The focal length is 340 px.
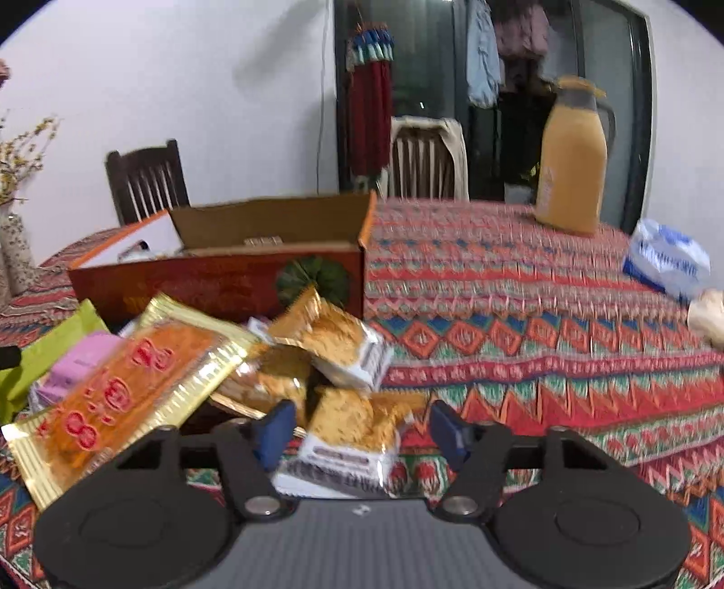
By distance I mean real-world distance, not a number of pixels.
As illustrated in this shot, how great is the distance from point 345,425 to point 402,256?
289 mm

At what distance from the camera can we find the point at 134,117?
0.776m

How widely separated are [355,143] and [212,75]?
848 mm

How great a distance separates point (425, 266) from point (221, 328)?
0.248 meters

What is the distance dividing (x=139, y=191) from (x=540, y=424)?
120.5cm

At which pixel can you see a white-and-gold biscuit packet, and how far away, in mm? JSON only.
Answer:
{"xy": [349, 435], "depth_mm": 148}

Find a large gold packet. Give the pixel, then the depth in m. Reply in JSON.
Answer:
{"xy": [127, 390], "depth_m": 0.148}

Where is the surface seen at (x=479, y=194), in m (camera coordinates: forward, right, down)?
(3.100, 1.185, -1.353)

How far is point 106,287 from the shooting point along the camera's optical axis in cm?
25.8

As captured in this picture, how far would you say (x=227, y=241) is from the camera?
0.459 m

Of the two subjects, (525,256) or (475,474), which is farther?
(525,256)

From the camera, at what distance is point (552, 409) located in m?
0.184

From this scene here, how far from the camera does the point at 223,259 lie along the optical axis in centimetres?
23.6

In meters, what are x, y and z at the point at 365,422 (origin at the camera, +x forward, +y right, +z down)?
(0.152, 0.001, 0.044)

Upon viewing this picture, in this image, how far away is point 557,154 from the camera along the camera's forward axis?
480 mm

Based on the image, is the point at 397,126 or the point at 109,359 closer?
the point at 109,359

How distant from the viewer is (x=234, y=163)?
1643 millimetres

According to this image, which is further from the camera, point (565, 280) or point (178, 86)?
point (178, 86)

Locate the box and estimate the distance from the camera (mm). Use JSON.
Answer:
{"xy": [217, 281], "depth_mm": 248}

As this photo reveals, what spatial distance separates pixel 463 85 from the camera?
1.569 metres

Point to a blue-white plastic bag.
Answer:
[665, 258]

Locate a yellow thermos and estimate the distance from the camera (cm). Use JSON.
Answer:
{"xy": [573, 159], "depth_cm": 46.2}
